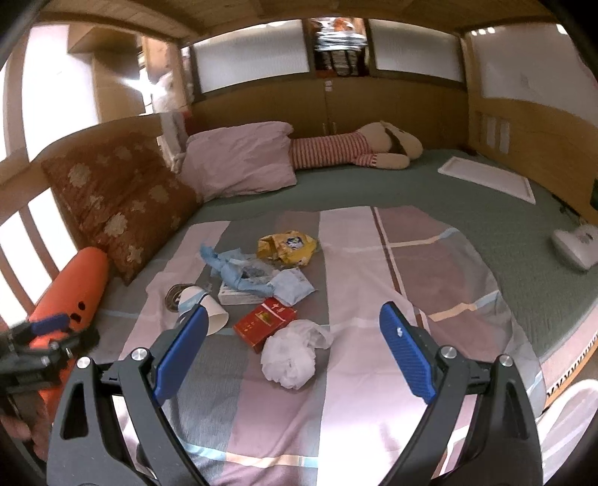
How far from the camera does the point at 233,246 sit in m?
0.57

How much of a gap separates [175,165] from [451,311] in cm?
120.5

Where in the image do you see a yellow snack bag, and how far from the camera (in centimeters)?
[288,247], 45.2 centimeters

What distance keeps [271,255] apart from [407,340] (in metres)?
0.38

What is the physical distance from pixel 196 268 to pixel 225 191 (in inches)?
17.51

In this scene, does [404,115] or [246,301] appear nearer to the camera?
[246,301]

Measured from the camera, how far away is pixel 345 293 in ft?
1.28

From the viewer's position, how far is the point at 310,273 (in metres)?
0.45

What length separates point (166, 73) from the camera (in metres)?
1.02

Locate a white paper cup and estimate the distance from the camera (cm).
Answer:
(213,307), 35.3 cm

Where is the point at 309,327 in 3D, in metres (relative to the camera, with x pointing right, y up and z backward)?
(0.017, -0.111, -0.291)

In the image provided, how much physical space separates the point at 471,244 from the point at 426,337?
47.0 centimetres

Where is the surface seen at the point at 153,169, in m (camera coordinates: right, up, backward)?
(-0.497, 0.259, -0.661)

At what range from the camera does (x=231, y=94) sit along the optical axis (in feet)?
3.82

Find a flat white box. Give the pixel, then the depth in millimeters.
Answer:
(239,297), 400 millimeters

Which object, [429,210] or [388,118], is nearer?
[429,210]

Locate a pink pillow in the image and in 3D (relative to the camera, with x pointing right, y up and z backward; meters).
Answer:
(239,165), at (-0.227, 0.316, -0.874)

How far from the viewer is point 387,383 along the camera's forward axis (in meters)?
0.24

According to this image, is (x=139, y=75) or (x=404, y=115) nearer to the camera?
(x=404, y=115)

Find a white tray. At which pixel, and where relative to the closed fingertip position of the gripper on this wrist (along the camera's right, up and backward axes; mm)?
(486, 178), offset (889, 342, -641)

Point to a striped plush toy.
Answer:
(355,148)

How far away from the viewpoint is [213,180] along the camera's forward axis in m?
0.86

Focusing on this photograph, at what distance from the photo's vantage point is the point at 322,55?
3.738ft
